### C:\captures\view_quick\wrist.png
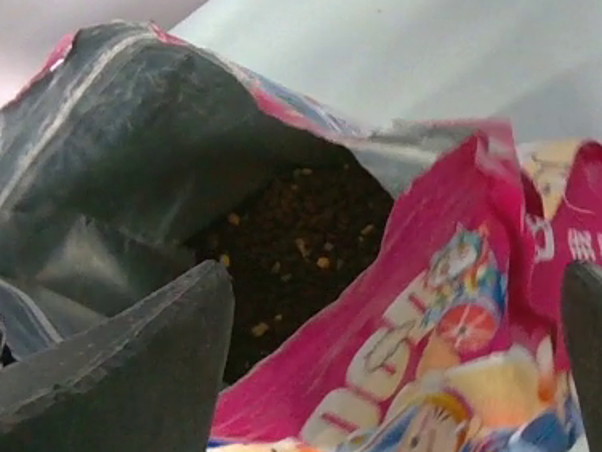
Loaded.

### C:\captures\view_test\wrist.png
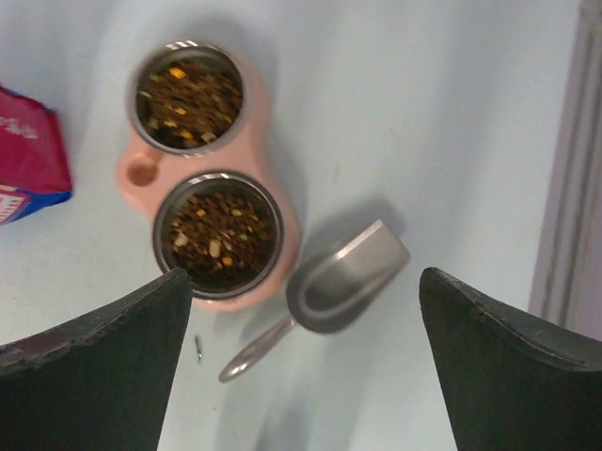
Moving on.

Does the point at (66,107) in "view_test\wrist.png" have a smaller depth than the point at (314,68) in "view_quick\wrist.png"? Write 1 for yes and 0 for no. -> 1
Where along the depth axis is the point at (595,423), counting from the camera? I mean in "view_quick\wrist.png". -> Approx. 4.6in
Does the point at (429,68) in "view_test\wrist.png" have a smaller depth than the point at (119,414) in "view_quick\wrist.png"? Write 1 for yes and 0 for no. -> 0
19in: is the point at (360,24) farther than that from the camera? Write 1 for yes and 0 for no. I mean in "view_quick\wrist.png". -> 1
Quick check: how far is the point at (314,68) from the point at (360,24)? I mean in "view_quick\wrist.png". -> Approx. 2.2in
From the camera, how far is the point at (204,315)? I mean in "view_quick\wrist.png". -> Approx. 5.2in
